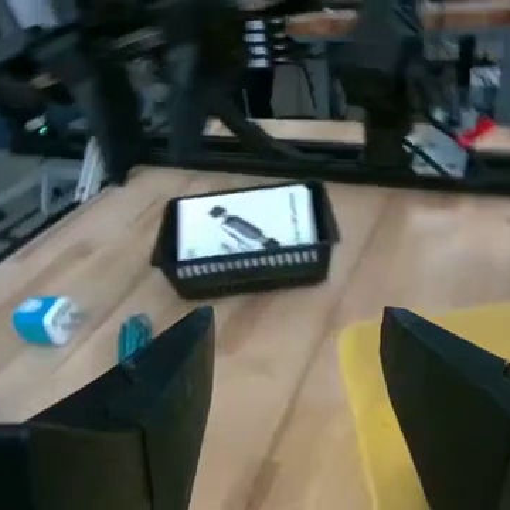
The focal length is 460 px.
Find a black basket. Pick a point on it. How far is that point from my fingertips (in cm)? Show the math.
Where the fingertips would meet: at (306, 330), depth ≈ 10.9 cm
Black basket: at (267, 269), depth ≈ 38.4 cm
Forward = object depth - fingertip depth = 38.4 - 10.9 = 27.5 cm
Right of the fingertips ≈ -0.6 cm
Down from the fingertips ≈ -0.4 cm
Straight-line distance = sqrt(forward^2 + right^2 + down^2) = sqrt(27.5^2 + (-0.6)^2 + (-0.4)^2) = 27.5 cm
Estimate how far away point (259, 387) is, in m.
0.325
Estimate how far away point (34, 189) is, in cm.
277.9
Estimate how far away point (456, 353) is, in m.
0.078
